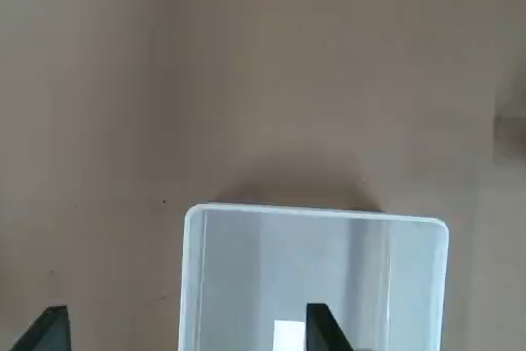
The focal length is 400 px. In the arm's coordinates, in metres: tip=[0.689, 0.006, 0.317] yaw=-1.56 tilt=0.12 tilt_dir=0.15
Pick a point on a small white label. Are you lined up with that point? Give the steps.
Small white label: at (289, 331)
Spot straight below the gripper: (211, 214)
Gap right in the image ≈ 0.088 m
Gap up in the image ≈ -0.137 m
Image right, in the arm's axes = (cos(yaw), sin(yaw)) = (cos(-1.56), sin(-1.56)) = (0.011, -1.000)
Image up, in the arm's axes = (-sin(yaw), cos(yaw)) = (1.000, 0.011)
Move = gap right × image right + gap up × image up = 0.088 × (0.011, -1.000) + (-0.137) × (1.000, 0.011) = (-0.136, -0.090) m
Goal = tip + move = (0.689, 0.006) + (-0.136, -0.090) = (0.553, -0.084) m
Length of the move = √((-0.136)² + (-0.090)²) = 0.163 m
Lined up (within 0.02 m)? 0.163 ≥ 0.02, so no
